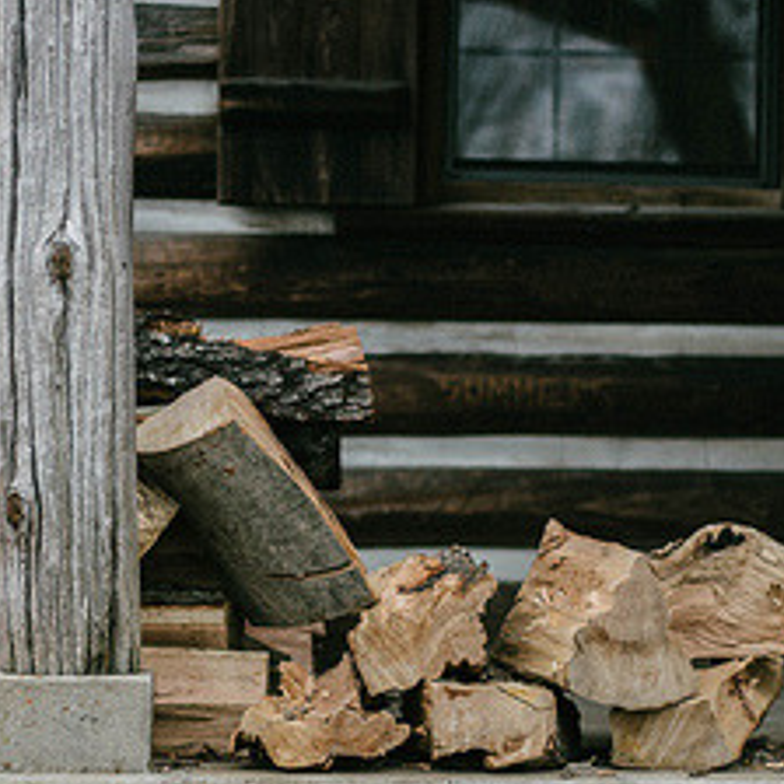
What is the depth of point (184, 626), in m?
3.50
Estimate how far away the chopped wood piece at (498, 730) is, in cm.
329.7
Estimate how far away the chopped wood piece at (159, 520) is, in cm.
337.1
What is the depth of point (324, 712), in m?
3.30
